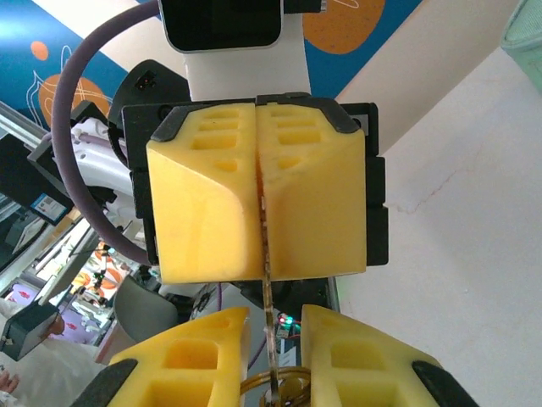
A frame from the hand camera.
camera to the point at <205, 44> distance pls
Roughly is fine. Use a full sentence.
Measured from the camera, the point at <205, 44> is 121 millimeters away.
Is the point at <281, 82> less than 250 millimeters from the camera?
yes
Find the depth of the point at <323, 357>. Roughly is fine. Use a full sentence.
The distance from the camera to the point at <323, 357> is 66 millimeters.
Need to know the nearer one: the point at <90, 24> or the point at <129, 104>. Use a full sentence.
Checking the point at <90, 24> against the point at <129, 104>, the one with less depth is the point at <129, 104>.
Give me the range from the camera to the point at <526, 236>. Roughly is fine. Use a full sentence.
The camera's distance to the point at <526, 236> comes out to 312 millimeters.
